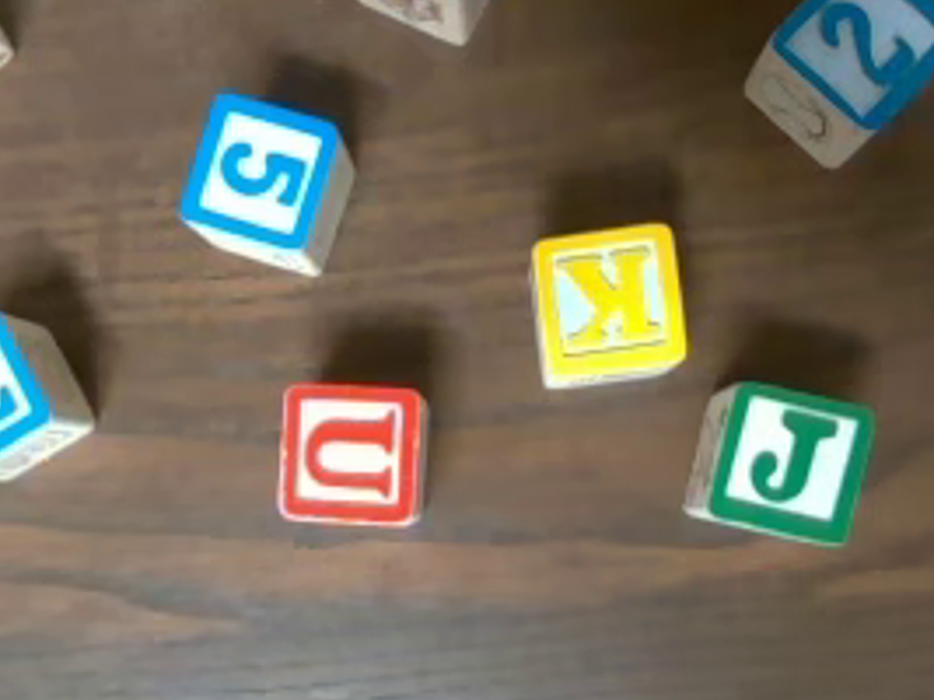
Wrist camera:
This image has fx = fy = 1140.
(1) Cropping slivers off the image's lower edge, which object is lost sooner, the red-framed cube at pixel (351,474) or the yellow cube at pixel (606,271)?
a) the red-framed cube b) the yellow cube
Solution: a
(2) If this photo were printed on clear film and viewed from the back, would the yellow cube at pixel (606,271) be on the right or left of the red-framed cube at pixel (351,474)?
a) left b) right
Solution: a
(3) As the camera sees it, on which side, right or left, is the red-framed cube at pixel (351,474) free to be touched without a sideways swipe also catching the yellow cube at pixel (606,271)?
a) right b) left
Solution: b
